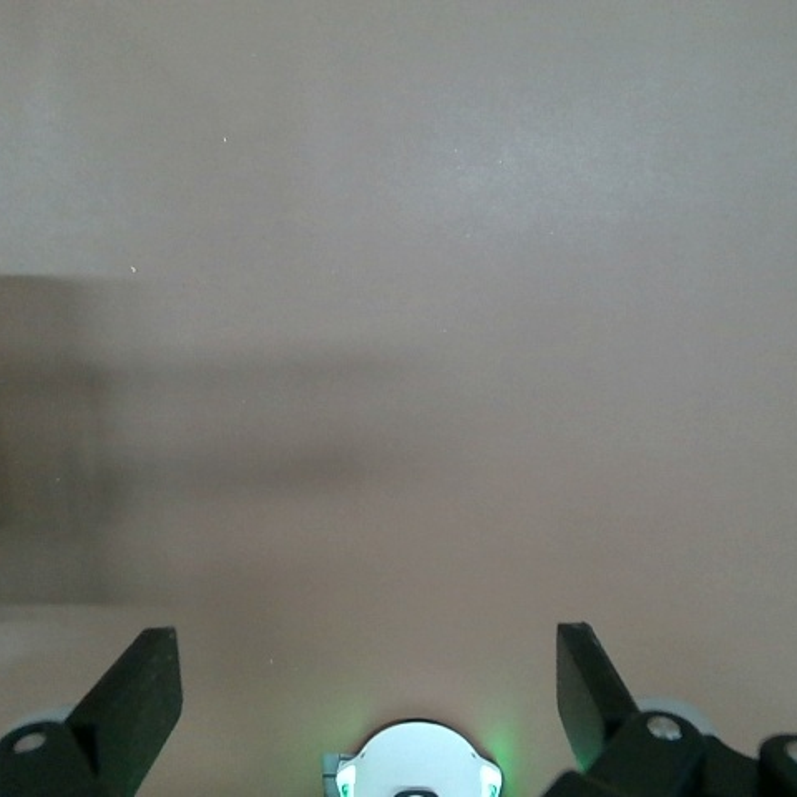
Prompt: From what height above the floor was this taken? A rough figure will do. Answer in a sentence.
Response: The camera is at 62 centimeters.

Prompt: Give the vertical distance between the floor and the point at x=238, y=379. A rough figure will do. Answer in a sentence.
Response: Its height is 0 centimeters.

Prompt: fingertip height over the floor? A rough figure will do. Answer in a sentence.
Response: I'd estimate 47 centimeters.

